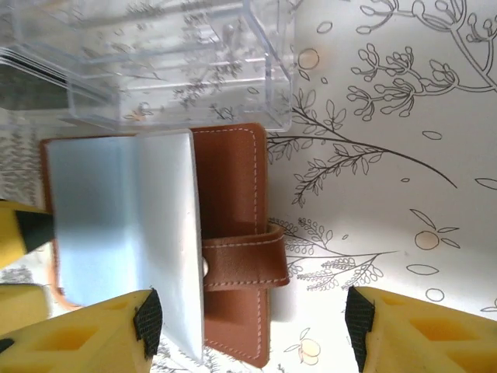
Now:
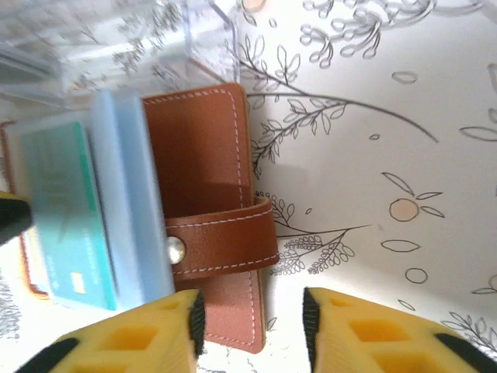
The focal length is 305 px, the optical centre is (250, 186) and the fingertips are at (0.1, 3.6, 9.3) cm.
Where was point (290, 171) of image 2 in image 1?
[331, 202]
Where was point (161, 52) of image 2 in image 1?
[220, 93]
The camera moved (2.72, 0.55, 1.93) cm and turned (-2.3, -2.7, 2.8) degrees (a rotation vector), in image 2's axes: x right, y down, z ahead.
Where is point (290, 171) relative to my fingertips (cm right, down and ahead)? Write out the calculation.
In image 1: (331, 202)
Lens distortion: small
Without the rotation = (331, 202) rotated by (2.3, 2.7, -2.8) degrees = (347, 186)
Shift in x = 347 - 290 = 57 px
Pixels from centre = 347 - 250 = 97 px
Depth = (focal length · move right - pixels from centre · move ahead) / shift = (305 · 2.72 - 97 · 1.93) / 57 = (829.6 - 187.21) / 57 = 642.39 / 57 = 11.3 cm
Right of the camera = (x - centre x) · depth / focal length = (290 - 250) · 11.3 / 305 = 1.5 cm
Down from the camera = (y - centre y) · depth / focal length = (171 - 186) · 11.3 / 305 = -0.6 cm
Offset = (right, down, depth) - fingertips = (1.5, -0.6, 11.3) - (0.1, 3.6, 9.3) = (1.4, -4.2, 2.0) cm
Between the fingers? no
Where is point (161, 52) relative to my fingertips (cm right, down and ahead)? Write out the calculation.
In image 1: (220, 93)
Lens distortion: small
Without the rotation = (220, 93) rotated by (2.3, 2.7, -2.8) degrees = (229, 81)
Shift in x = 229 - 161 = 68 px
Pixels from centre = 229 - 250 = -21 px
Depth = (focal length · move right - pixels from centre · move ahead) / shift = (305 · 2.72 - (-21) · 1.93) / 68 = (829.6 - (-40.53)) / 68 = 870.13 / 68 = 12.8 cm
Right of the camera = (x - centre x) · depth / focal length = (161 - 250) · 12.8 / 305 = -3.7 cm
Down from the camera = (y - centre y) · depth / focal length = (52 - 186) · 12.8 / 305 = -5.6 cm
Offset = (right, down, depth) - fingertips = (-3.7, -5.6, 12.8) - (0.1, 3.6, 9.3) = (-3.8, -9.2, 3.5) cm
Between the fingers? no
